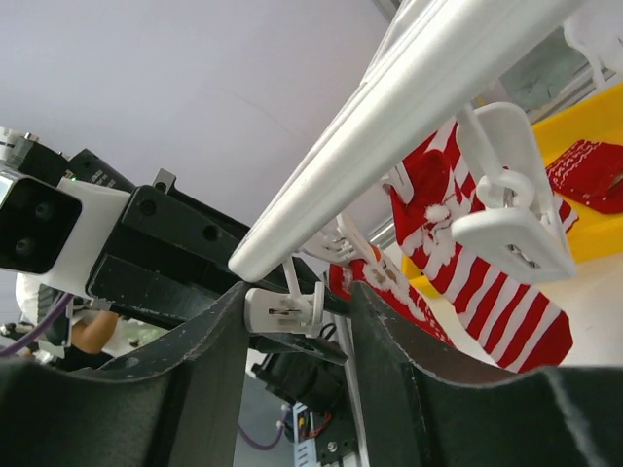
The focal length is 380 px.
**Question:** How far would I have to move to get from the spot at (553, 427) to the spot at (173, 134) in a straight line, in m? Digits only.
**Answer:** 0.737

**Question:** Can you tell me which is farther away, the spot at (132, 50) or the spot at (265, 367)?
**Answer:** spot at (132, 50)

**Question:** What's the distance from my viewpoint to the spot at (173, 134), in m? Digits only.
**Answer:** 0.689

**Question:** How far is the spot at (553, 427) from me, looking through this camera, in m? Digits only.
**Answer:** 0.034

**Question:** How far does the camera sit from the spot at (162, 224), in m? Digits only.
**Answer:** 0.180

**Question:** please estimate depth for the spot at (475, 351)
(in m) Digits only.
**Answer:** 0.491

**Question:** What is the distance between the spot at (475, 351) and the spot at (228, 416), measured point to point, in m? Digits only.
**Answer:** 0.468

